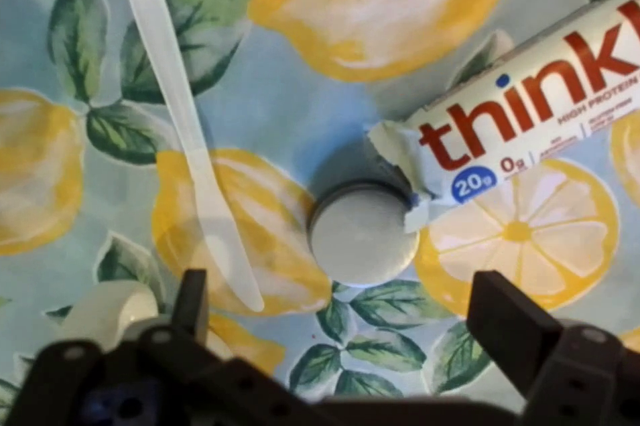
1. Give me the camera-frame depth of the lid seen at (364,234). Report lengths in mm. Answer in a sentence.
The lid seen at (364,234) has a depth from the camera of 195 millimetres.
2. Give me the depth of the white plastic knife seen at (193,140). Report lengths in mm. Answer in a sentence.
The white plastic knife seen at (193,140) has a depth from the camera of 192 millimetres.
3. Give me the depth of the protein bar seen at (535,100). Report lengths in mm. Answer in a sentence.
The protein bar seen at (535,100) has a depth from the camera of 158 millimetres.
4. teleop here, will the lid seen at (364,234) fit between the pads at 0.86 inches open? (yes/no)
No
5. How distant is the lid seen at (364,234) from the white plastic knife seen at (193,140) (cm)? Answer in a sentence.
The white plastic knife seen at (193,140) and the lid seen at (364,234) are 7.7 centimetres apart.
